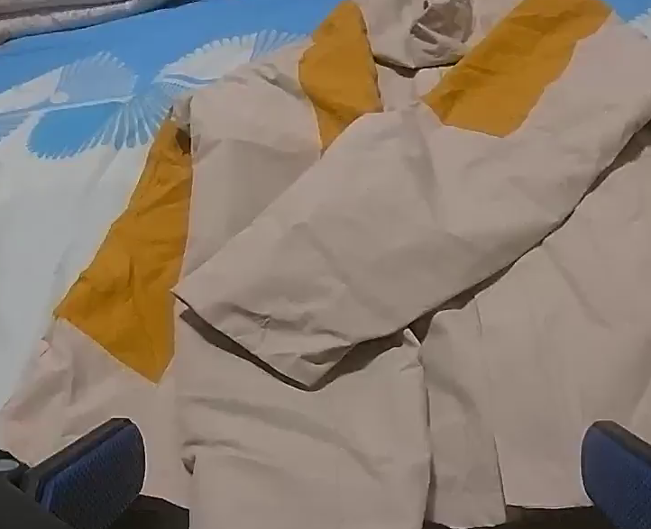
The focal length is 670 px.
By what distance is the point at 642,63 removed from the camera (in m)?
0.58

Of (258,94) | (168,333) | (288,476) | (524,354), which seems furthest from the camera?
(258,94)

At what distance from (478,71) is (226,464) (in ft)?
1.62

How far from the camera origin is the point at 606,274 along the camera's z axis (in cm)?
42.1

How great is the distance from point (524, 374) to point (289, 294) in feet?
0.48

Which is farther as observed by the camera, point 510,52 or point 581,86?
point 510,52

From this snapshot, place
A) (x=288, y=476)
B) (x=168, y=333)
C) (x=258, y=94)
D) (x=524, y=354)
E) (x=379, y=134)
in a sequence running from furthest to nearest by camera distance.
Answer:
1. (x=258, y=94)
2. (x=379, y=134)
3. (x=168, y=333)
4. (x=524, y=354)
5. (x=288, y=476)

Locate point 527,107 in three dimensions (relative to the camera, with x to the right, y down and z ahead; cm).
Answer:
(19.1, -14.9, 60.7)

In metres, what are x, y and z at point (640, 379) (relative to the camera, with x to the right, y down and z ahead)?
(0.177, 0.066, 0.347)

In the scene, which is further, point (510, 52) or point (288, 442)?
point (510, 52)

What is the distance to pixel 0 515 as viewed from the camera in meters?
0.08

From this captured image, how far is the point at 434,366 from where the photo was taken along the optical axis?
38.9cm

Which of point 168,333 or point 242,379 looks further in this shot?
point 168,333

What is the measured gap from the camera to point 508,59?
67.6 cm

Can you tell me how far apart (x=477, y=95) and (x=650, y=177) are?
0.20 meters

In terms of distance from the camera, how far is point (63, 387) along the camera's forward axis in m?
0.40

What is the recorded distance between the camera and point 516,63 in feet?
2.21

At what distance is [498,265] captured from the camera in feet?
1.44

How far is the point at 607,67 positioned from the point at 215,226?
41.1 cm

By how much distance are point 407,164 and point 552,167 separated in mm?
118

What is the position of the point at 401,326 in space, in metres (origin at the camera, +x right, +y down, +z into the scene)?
(0.045, 0.037, 0.400)

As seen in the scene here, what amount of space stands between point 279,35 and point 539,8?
368 mm

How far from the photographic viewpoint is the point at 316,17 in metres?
0.95
